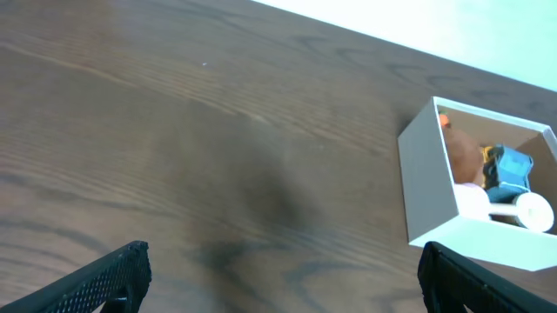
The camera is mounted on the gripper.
**Quick sanity check: is the brown plush toy near [461, 144] closer than 30 in to the end effector tips?**
Yes.

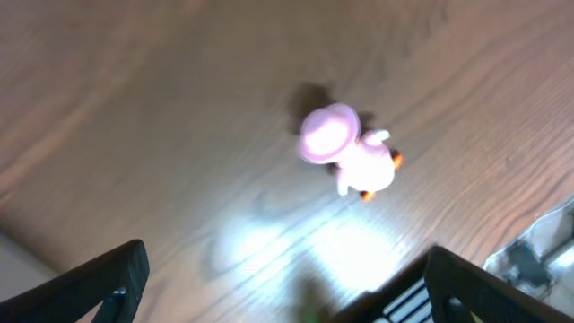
**Quick sanity check: is the pink-and-white toy near [332, 144] closer than 10 in to the end effector tips?**
Yes.

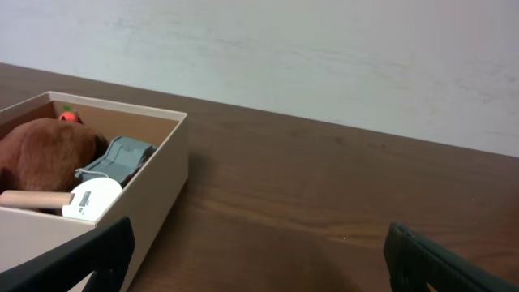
**Quick sanity check: is the plush near [51, 146] closer than 5.8 in to the end effector tips?**
No.

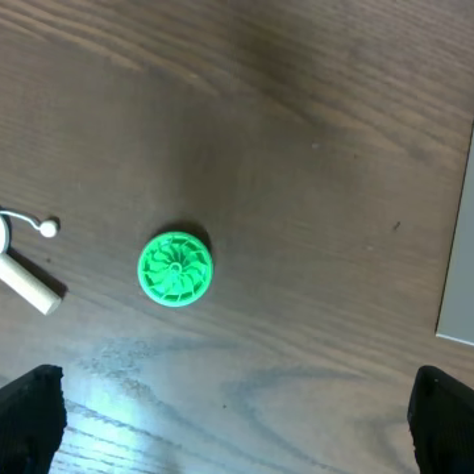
**Quick sanity check: is the green round toy near [177, 262] closer than 10 in to the end effector tips?**
Yes.

